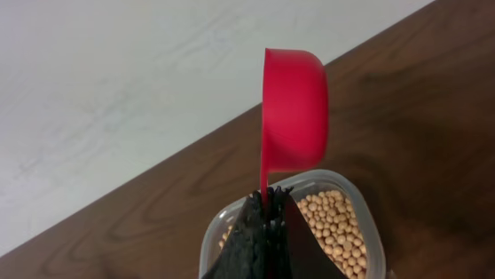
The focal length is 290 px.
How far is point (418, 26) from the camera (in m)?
0.41
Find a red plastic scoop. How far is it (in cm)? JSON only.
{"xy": [294, 84], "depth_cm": 9.7}
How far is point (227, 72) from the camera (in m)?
0.45
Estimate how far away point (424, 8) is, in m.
0.42
